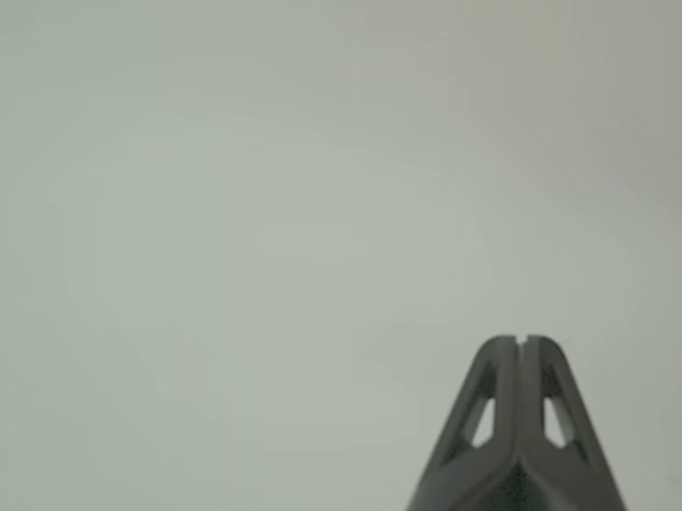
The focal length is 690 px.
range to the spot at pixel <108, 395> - 83.7 centimetres
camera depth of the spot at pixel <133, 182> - 72.4 centimetres
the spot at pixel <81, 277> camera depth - 77.7 centimetres
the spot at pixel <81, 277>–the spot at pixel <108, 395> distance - 14.6 centimetres
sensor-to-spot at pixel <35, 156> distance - 72.8 centimetres
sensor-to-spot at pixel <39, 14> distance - 67.2 centimetres
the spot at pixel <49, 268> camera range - 77.8 centimetres
